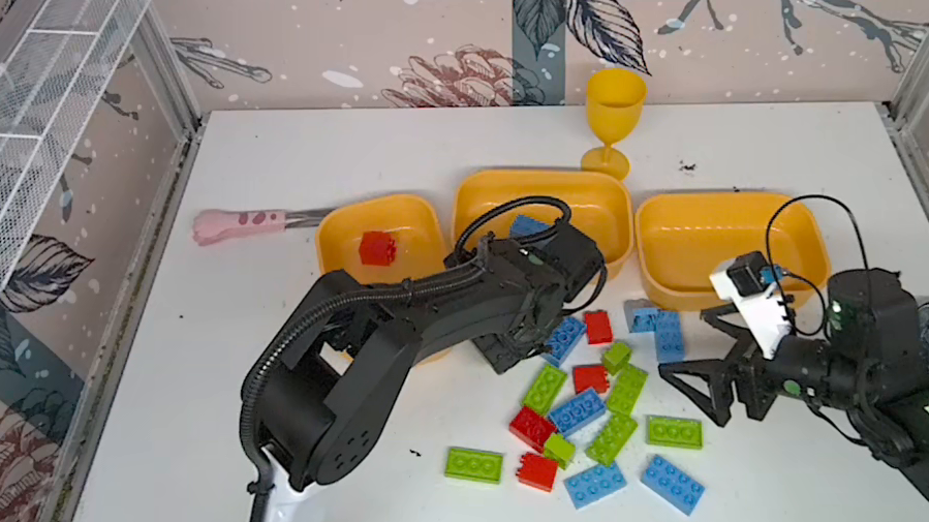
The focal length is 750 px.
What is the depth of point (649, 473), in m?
0.851
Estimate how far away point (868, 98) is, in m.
1.267
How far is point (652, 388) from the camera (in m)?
0.932
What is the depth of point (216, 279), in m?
1.059
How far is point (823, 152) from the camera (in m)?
1.202
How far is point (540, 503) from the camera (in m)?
0.844
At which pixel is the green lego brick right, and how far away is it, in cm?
(675, 432), 89.0 cm
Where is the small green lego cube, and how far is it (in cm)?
(560, 450), 86.6 cm
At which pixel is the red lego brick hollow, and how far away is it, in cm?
(534, 429), 88.4 cm
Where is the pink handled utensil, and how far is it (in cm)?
(210, 224), 106.9 cm
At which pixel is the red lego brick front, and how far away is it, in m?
(539, 471), 0.865 m
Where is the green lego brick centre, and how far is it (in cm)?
(544, 391), 92.6 cm
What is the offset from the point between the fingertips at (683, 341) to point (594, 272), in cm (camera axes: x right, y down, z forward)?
-8.8, -6.7, 4.1
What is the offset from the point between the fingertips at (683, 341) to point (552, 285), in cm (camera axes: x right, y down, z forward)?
-14.0, -6.7, -5.9
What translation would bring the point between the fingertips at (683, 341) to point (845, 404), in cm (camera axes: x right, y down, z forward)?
11.1, 2.7, -12.9
